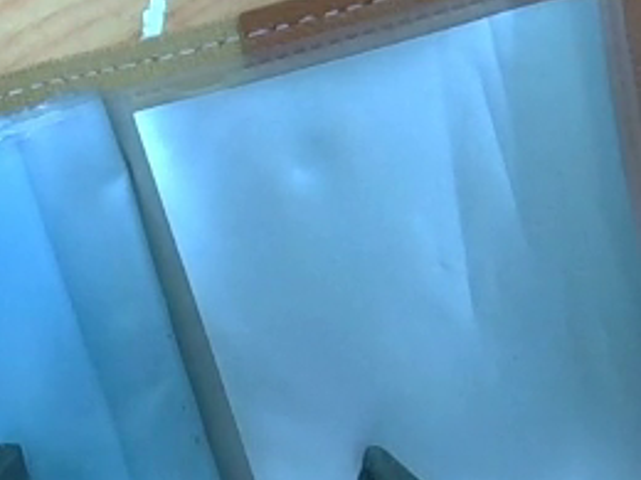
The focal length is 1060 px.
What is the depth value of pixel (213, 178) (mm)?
129 mm
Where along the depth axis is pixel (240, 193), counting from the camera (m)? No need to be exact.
0.13 m
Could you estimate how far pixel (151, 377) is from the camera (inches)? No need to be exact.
6 in
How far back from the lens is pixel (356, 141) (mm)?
128 mm
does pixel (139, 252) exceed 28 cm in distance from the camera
No
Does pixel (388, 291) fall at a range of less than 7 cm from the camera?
No
